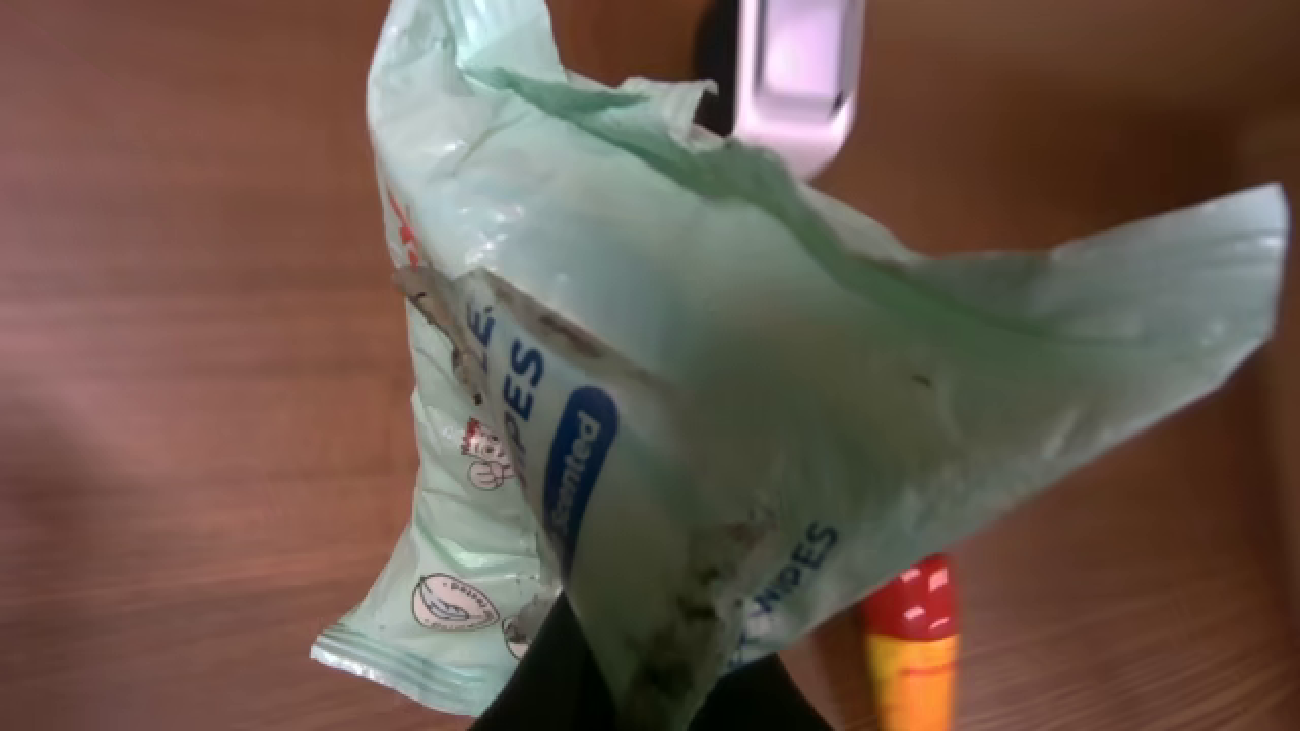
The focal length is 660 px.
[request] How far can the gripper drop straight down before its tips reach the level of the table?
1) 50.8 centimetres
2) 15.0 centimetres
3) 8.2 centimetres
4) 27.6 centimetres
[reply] 4
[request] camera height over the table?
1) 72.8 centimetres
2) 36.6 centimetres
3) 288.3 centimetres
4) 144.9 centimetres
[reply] 2
